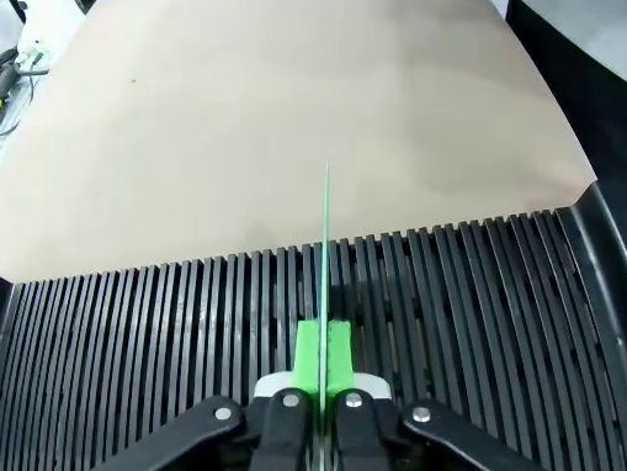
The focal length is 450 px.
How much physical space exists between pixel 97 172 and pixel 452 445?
1.285 ft

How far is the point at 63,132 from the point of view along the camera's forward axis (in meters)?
0.435

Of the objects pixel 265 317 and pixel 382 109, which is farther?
pixel 382 109

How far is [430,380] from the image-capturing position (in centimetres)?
21.2

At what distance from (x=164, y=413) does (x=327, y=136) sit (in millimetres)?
233

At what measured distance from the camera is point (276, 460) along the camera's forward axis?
8.2 centimetres

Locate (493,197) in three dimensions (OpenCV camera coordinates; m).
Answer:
(0.122, -0.025, 0.282)

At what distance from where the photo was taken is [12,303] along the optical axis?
0.947ft

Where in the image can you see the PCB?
(325, 254)

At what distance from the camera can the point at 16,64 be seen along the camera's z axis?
0.785m

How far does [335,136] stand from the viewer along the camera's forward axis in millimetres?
341

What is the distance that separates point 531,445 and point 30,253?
40.7cm

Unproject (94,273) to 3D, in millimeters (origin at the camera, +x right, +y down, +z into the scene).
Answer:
(-155, 27, 286)

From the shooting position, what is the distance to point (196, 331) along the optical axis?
0.252m

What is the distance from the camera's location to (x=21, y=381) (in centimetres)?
24.9

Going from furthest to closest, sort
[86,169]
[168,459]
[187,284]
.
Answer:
[86,169], [187,284], [168,459]

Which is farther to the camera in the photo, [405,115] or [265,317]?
[405,115]

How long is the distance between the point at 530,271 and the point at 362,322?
0.099 metres
